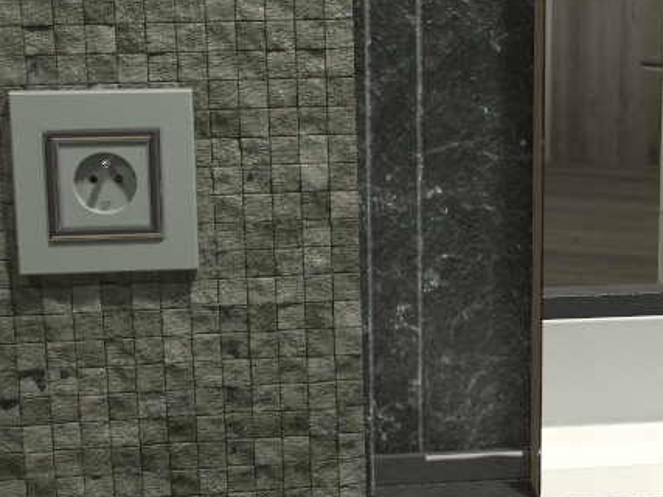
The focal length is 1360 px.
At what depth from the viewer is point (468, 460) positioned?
1.03 metres

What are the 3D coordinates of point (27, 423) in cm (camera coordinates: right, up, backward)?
(-22, -12, -101)

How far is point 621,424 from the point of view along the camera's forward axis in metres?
0.98

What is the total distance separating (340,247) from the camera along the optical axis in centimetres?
99

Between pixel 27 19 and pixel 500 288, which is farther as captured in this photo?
pixel 500 288

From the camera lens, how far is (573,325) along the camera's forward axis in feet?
3.16

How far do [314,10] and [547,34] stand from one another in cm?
16

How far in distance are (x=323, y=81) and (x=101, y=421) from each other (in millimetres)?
295

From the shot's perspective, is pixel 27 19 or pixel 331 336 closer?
pixel 27 19

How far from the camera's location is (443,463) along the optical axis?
103 cm

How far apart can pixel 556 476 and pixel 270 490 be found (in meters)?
0.21

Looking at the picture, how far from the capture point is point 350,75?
959 millimetres

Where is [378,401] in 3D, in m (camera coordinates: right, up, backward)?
(0.04, -0.11, -1.02)

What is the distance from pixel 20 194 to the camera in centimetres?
96

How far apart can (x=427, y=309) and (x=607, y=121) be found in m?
0.20

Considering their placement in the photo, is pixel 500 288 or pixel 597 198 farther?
pixel 500 288

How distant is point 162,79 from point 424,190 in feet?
0.66

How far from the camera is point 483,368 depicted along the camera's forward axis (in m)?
1.02

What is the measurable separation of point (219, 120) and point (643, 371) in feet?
1.16

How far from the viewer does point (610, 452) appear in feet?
3.24

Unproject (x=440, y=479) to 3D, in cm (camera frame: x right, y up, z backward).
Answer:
(8, -17, -104)
